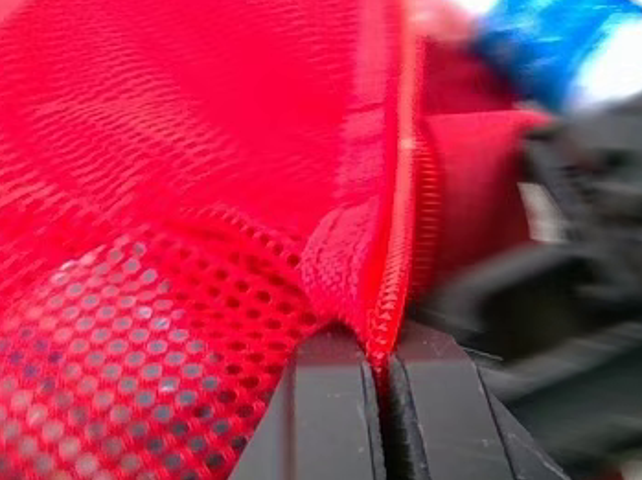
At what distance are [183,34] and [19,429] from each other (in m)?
0.101

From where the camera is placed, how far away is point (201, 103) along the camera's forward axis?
0.151m

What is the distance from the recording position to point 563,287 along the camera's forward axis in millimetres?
118

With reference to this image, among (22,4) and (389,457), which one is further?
(22,4)

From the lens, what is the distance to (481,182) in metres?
0.128

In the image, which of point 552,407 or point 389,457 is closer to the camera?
point 389,457

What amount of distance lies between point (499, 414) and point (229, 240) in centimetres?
6.1

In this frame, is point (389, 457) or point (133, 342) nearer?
point (389, 457)

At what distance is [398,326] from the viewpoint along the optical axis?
86 millimetres

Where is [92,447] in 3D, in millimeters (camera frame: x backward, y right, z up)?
(-96, -31, -28)

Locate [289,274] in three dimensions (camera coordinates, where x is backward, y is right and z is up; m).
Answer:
(-0.109, -0.005, -0.005)

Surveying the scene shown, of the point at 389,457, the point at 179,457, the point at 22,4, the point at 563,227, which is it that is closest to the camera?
the point at 389,457

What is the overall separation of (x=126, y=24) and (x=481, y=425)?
138 mm

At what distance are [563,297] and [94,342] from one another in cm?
7.4

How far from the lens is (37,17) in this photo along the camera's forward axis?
0.176 m

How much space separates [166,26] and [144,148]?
0.041 m

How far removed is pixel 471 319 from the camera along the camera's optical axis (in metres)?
0.106

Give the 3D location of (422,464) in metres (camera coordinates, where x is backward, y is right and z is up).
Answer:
(-0.065, 0.009, -0.020)

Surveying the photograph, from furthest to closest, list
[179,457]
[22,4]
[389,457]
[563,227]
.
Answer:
1. [22,4]
2. [563,227]
3. [179,457]
4. [389,457]

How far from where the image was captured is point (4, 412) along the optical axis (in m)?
0.101

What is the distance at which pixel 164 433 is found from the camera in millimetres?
96

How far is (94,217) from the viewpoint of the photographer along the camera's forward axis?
12.8cm

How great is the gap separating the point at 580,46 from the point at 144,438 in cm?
12.1
